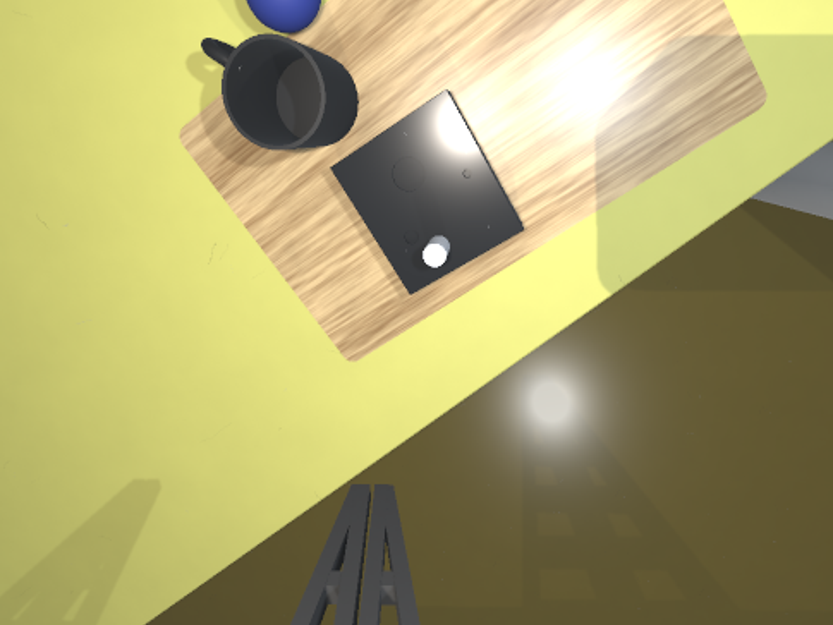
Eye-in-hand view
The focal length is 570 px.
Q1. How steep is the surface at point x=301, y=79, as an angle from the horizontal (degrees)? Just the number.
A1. 0

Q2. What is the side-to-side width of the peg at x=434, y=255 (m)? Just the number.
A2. 0.02

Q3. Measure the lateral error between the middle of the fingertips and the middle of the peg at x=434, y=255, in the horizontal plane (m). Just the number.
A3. 0.02

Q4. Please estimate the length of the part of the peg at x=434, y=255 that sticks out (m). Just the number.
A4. 0.04

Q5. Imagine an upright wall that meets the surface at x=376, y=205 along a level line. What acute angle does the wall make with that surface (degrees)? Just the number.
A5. 90

